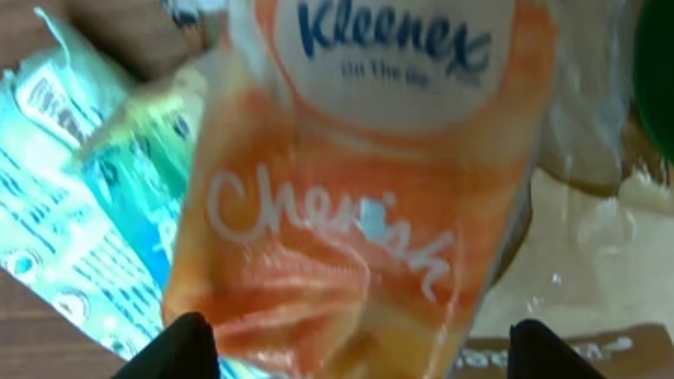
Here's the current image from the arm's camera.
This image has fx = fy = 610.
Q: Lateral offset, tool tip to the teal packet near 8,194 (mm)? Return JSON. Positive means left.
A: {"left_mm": 107}
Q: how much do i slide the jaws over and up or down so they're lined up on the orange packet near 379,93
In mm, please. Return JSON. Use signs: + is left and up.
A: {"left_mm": 0, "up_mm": 39}
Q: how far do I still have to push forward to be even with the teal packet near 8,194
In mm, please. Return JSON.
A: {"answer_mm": 77}
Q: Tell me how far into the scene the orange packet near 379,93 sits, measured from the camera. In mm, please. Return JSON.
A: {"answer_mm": 89}
